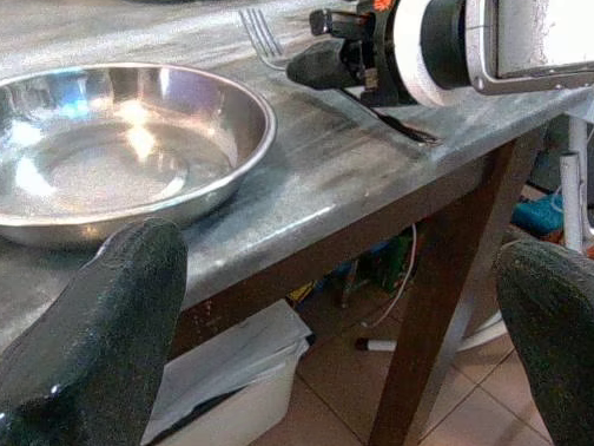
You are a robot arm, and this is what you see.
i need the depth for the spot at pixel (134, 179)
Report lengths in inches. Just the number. 9.5
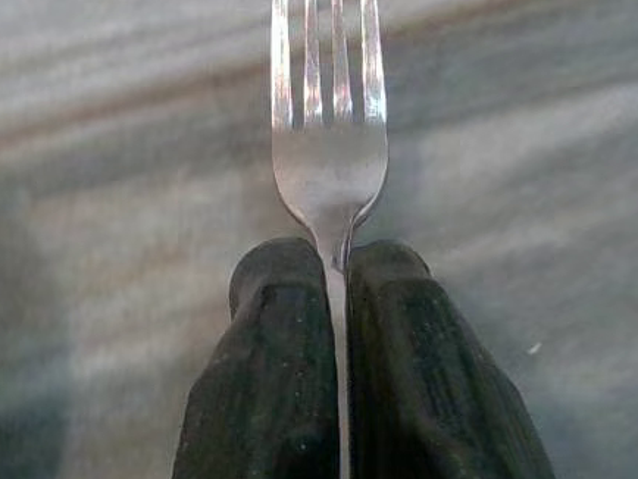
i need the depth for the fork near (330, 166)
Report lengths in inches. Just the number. 4.9
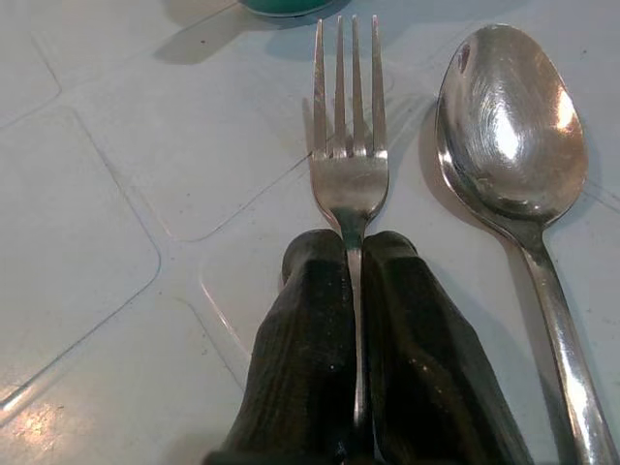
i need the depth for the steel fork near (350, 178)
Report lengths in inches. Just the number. 4.7
